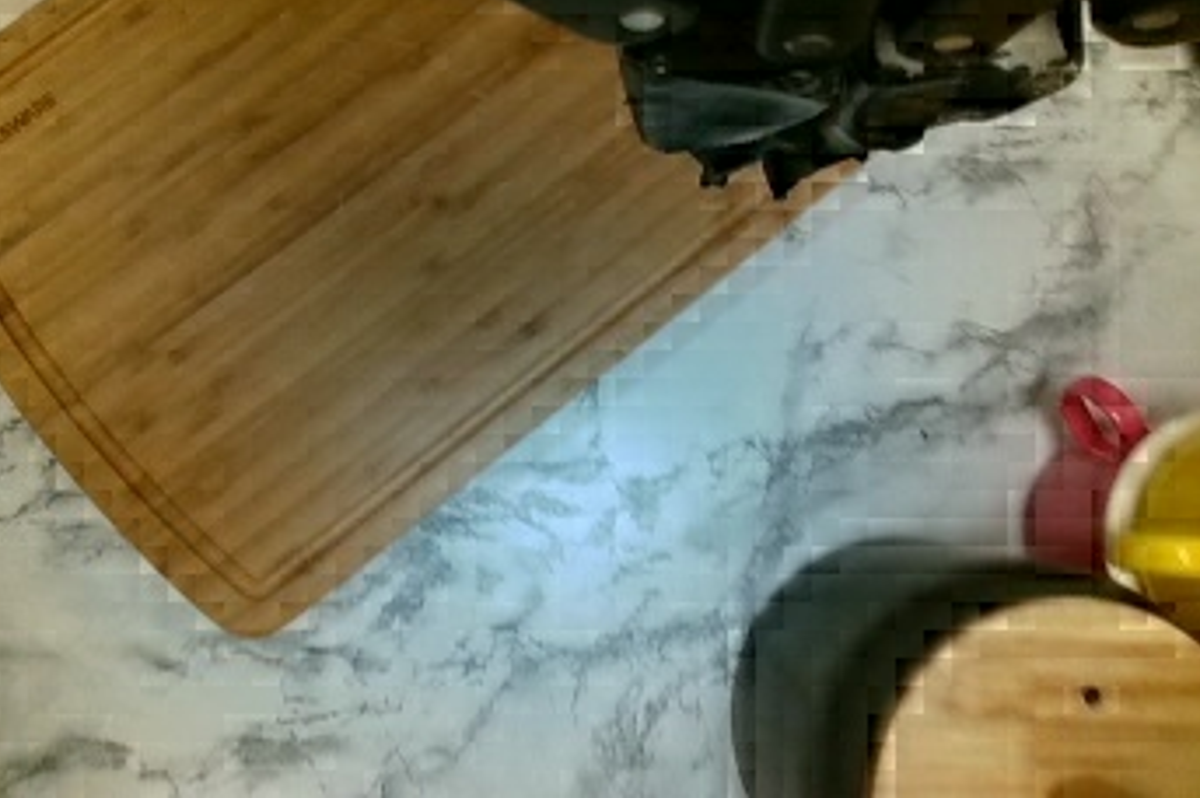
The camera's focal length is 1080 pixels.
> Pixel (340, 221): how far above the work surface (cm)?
1.8
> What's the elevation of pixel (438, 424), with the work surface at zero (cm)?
1.6
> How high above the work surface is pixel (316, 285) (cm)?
1.7
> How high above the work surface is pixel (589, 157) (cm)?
1.8
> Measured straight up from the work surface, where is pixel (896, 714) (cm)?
15.4
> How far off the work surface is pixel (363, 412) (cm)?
1.6
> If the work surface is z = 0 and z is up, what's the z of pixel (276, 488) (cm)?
1.5
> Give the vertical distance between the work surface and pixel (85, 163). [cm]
1.7
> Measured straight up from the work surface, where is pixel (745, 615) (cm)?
0.0
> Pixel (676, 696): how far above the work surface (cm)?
0.0
